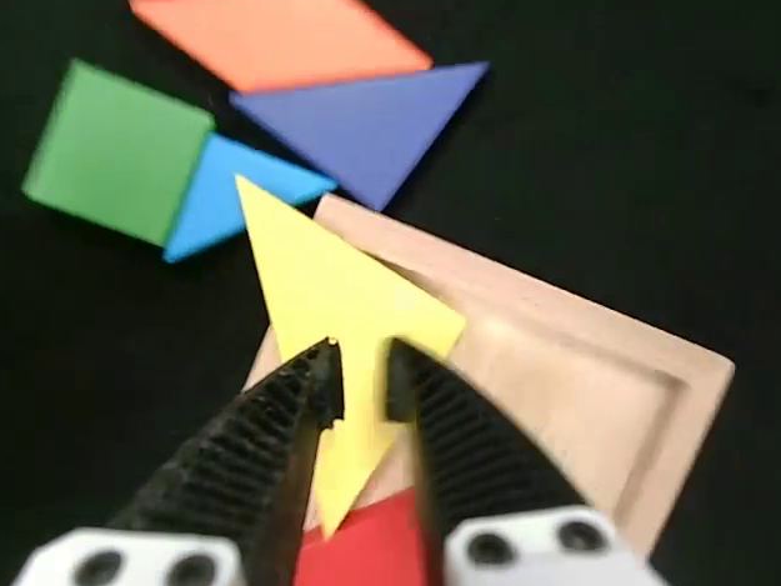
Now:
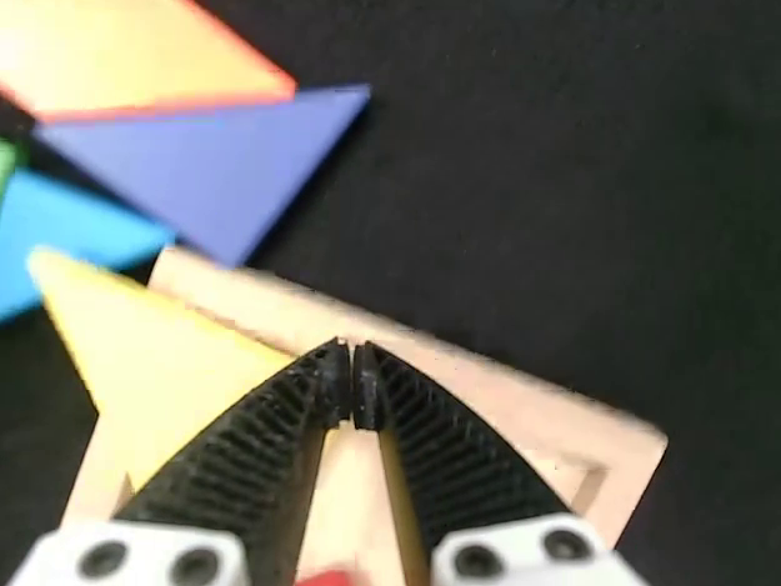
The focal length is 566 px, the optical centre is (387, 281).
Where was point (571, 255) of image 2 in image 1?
[648, 202]
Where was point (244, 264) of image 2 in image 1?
[386, 207]
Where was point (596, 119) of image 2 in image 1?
[665, 92]
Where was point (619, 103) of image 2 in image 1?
[682, 79]
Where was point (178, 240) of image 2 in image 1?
[335, 189]
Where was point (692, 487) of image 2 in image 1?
[756, 406]
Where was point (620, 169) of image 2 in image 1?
[685, 132]
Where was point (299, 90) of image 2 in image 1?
[434, 67]
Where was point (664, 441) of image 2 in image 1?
[731, 362]
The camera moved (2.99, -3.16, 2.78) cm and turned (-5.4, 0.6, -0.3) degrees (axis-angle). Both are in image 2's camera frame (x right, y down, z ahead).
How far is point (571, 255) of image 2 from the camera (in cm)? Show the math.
Match in image 1: (648, 202)
Lens distortion: small
Without the rotation = (648, 202) rotated by (5.4, -0.6, 0.3) degrees = (646, 149)
Shift in y = 149 − 255 = -106 px
Pixels from centre = 149 − 281 = -132 px
Depth = (focal length × move down − pixels from centre × move ahead) / shift = (566 × (-3.16) − (-132) × 2.78) / (-106) = (-1788.56 − (-366.96)) / (-106) = -1421.6 / (-106) = 13.4 cm
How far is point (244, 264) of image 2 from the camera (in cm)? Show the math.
Match in image 1: (386, 207)
Lens distortion: small
Without the rotation = (386, 207) rotated by (5.4, -0.6, 0.3) degrees = (381, 152)
Shift in x = 381 − 244 = 137 px
Pixels from centre = 381 − 387 = -6 px
Depth = (focal length × move right − pixels from centre × move ahead) / shift = (566 × 2.99 − (-6) × 2.78) / 137 = (1692.34 − (-16.68)) / 137 = 1709.02 / 137 = 12.5 cm
